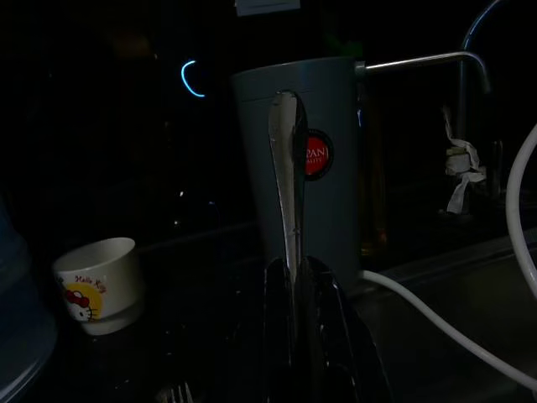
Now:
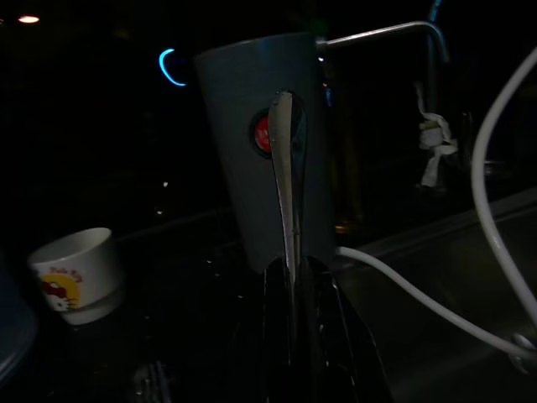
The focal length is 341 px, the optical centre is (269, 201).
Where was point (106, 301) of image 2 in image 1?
[126, 313]
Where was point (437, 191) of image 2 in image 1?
[462, 218]
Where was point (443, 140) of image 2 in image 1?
[470, 167]
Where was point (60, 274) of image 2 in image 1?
[85, 284]
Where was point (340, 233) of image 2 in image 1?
[364, 256]
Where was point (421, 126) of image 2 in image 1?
[448, 152]
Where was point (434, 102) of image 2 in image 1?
[463, 129]
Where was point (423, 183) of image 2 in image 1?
[448, 209]
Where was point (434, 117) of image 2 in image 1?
[462, 143]
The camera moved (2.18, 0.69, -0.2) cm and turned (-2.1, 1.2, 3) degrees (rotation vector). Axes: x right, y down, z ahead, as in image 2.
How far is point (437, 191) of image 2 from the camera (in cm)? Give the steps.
Same point in image 1: (462, 218)
Lens distortion: small
With the camera's turn undone = (462, 218) rotated by (2.1, -1.2, -3) degrees = (453, 196)
Disparity in x = 453 - 437 = 16 px
Pixels from centre = 453 - 269 = 184 px
Depth = (focal length * move right - pixels from centre * move ahead) / disparity = (341 * 2.18 - 184 * (-0.2)) / 16 = (743.38 - (-36.8)) / 16 = 780.18 / 16 = 48.8 cm
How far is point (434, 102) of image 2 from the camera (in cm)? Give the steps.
Same point in image 1: (463, 129)
Lens distortion: small
With the camera's turn undone = (463, 129) rotated by (2.1, -1.2, -3) degrees = (451, 107)
Disparity in x = 451 - 434 = 17 px
Pixels from centre = 451 - 269 = 182 px
Depth = (focal length * move right - pixels from centre * move ahead) / disparity = (341 * 2.18 - 182 * (-0.2)) / 17 = (743.38 - (-36.4)) / 17 = 779.78 / 17 = 45.9 cm
